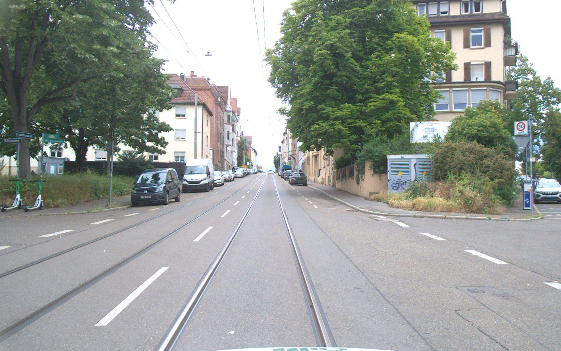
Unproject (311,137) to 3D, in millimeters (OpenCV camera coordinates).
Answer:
(1841, -2386, 33232)

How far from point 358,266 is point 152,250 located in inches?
163

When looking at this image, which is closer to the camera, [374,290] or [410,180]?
[374,290]

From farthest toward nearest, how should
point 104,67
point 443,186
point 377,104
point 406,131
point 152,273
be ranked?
1. point 377,104
2. point 406,131
3. point 443,186
4. point 104,67
5. point 152,273

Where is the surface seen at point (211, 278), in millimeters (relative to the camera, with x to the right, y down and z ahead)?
(-1095, 1516, 7078)

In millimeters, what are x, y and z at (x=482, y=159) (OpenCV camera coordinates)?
(9978, -617, 23824)

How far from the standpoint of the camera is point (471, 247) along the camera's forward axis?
10.7 m

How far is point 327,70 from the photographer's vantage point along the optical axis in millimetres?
31085

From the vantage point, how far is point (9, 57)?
66.0 feet

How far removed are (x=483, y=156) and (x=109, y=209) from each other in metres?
18.0

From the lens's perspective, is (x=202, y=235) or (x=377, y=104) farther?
(x=377, y=104)

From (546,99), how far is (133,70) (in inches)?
2306

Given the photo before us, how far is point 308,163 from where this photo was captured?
72.7 meters

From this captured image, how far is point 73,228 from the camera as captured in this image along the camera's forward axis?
43.1ft

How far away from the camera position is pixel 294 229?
13460mm

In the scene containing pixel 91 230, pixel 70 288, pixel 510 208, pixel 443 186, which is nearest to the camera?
pixel 70 288

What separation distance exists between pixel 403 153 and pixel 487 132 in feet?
15.4

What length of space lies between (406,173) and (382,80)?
25.7ft

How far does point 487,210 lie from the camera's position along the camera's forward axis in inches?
785

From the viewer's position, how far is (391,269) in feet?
25.7

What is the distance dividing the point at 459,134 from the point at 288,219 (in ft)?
49.0

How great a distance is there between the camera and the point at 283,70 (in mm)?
34518

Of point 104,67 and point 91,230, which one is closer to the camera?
point 91,230
